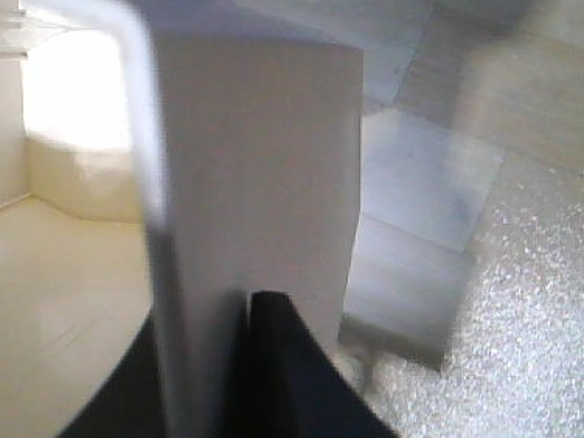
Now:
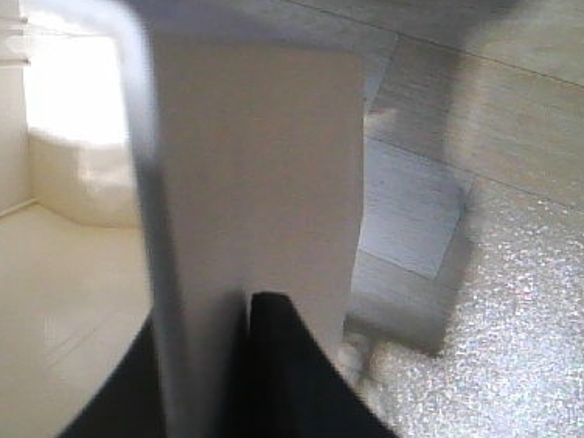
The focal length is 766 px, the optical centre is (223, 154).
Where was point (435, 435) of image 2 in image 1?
[457, 409]
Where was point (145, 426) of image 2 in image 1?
on the gripper
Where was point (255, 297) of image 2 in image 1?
on the gripper
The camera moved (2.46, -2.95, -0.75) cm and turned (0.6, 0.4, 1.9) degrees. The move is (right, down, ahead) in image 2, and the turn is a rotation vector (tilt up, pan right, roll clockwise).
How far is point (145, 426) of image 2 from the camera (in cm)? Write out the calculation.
Match in image 1: it moves with the camera, so can't triangulate
Depth by eye ≈ 7.9 cm
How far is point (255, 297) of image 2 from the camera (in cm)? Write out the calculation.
Match in image 1: it moves with the camera, so can't triangulate
Depth by eye ≈ 11.5 cm
